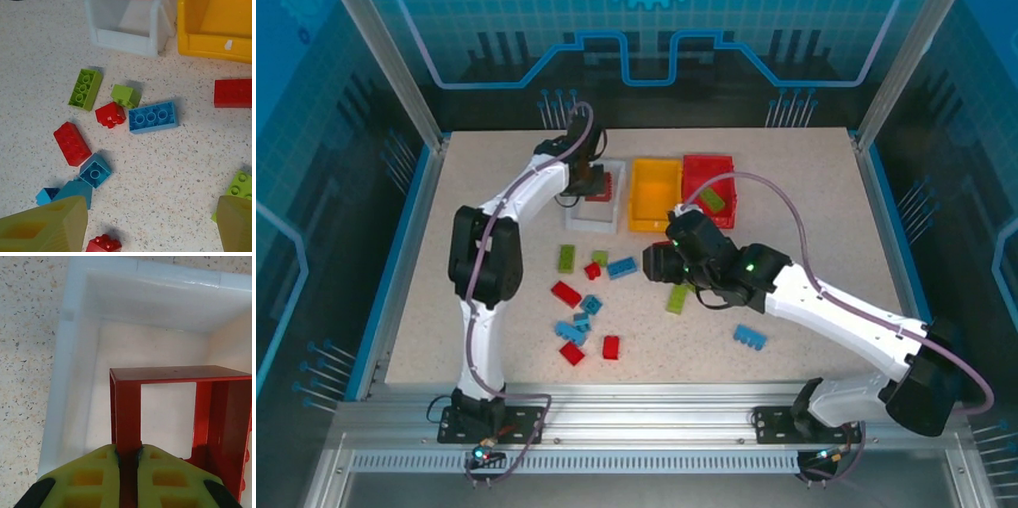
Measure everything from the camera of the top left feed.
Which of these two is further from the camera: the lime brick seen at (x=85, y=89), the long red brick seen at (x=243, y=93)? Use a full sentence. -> Of the lime brick seen at (x=85, y=89) and the long red brick seen at (x=243, y=93), the more distant from the viewpoint is the lime brick.
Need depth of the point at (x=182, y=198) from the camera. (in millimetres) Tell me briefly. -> The point at (x=182, y=198) sits 279 millimetres from the camera.
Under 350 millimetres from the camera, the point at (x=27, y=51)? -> no
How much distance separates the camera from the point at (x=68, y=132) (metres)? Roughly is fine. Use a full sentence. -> The estimated depth of the point at (x=68, y=132) from the camera is 0.35 metres.
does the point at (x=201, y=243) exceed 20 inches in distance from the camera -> no
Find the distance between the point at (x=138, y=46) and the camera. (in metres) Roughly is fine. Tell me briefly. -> The depth of the point at (x=138, y=46) is 0.32 metres.
